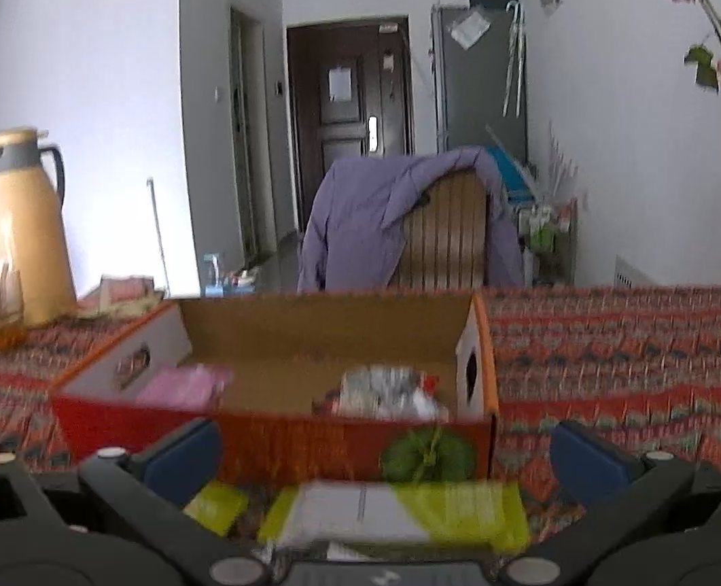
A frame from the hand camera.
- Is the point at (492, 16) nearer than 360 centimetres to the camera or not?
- yes
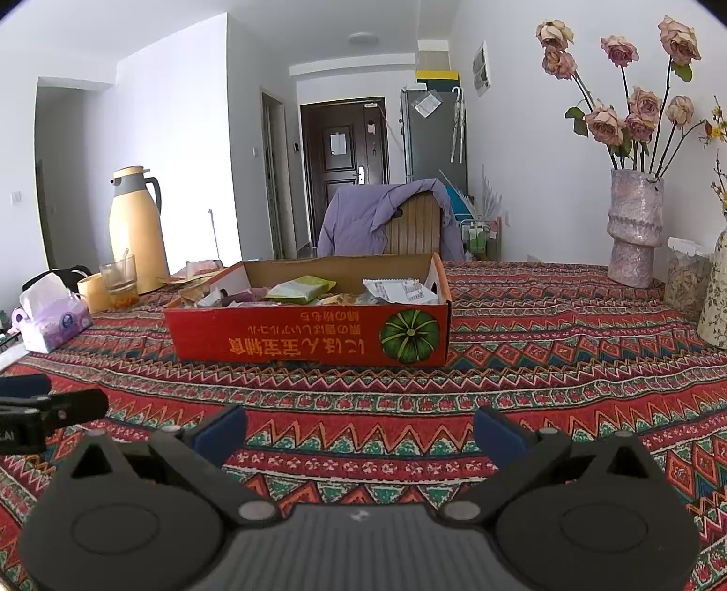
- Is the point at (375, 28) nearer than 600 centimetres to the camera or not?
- yes
